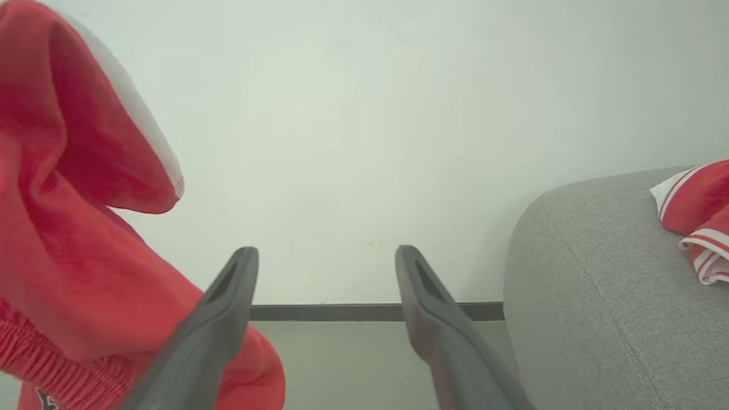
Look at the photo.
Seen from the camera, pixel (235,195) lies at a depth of 72.9 centimeters.
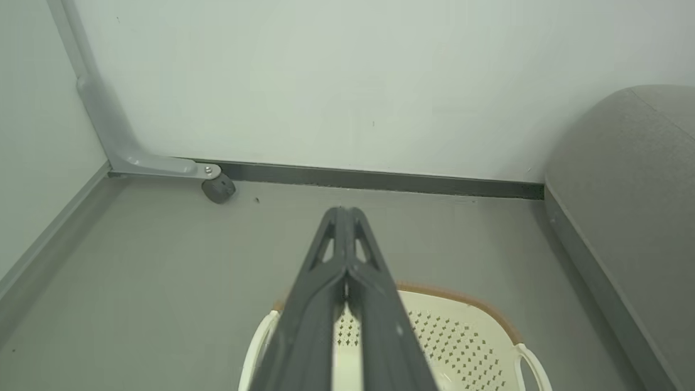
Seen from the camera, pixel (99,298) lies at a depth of 53.5 centimeters.
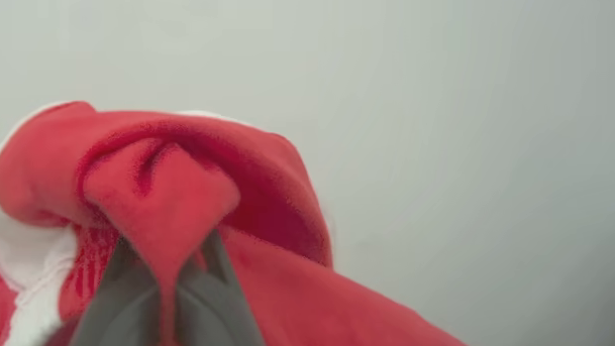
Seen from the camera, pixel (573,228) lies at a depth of 56.9 centimeters.
